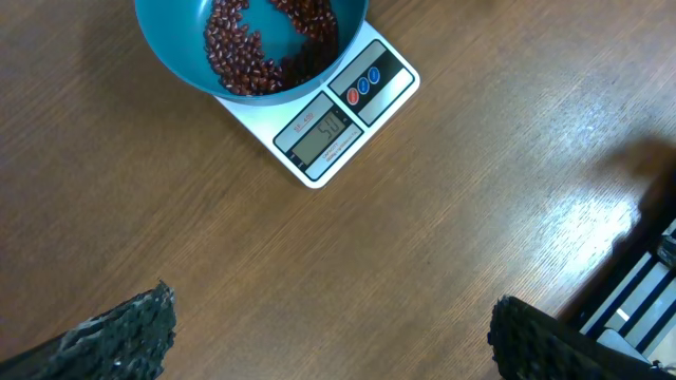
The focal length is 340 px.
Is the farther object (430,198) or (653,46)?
(653,46)

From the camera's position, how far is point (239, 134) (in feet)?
1.10

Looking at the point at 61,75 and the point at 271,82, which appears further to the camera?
the point at 61,75

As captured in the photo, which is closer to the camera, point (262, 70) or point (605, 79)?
point (262, 70)

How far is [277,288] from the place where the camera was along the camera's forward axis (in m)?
0.32

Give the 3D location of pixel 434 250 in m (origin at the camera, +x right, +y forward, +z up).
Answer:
(0.092, 0.329, -0.057)

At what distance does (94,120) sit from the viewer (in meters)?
0.34

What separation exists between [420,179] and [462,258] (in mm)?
85

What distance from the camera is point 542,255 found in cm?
33.1

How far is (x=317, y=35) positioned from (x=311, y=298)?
24.0 cm

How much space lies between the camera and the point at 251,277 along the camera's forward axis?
322mm

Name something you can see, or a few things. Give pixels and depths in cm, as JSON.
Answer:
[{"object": "scale", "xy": [338, 126], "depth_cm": 32.1}]

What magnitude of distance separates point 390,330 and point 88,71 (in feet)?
1.28

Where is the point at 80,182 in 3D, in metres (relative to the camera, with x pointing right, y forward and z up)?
(-0.250, 0.329, 0.008)

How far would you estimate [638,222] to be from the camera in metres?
0.34

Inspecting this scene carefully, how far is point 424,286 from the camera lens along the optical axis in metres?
0.33

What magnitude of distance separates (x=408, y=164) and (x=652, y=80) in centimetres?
27.2

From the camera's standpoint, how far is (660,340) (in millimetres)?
310
